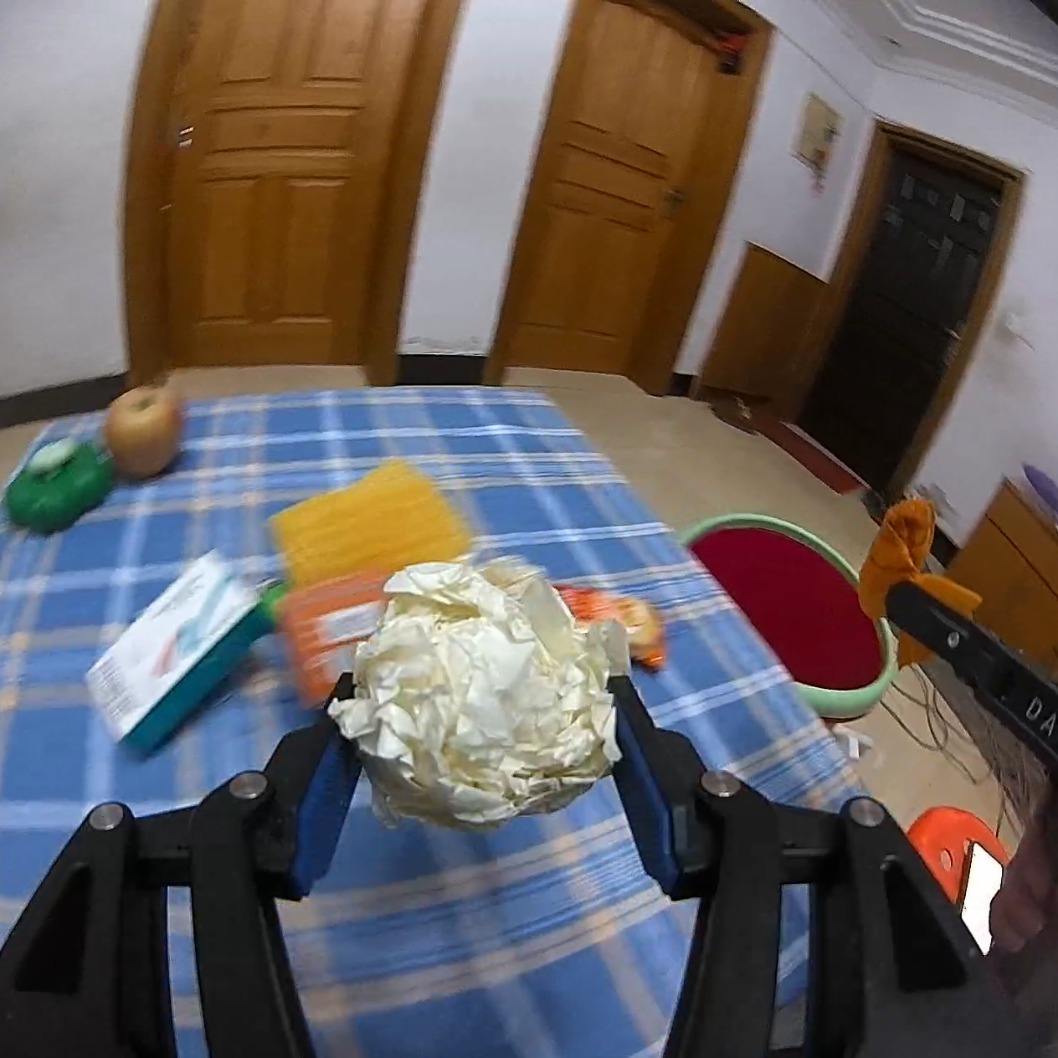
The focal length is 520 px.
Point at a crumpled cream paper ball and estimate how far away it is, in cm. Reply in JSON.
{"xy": [485, 695], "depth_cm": 9.2}
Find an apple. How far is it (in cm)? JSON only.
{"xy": [141, 427], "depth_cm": 29.9}
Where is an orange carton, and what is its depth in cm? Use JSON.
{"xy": [329, 619], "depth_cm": 18.6}
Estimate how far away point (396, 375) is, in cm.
181.2
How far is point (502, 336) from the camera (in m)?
1.86
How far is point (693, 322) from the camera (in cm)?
213.5
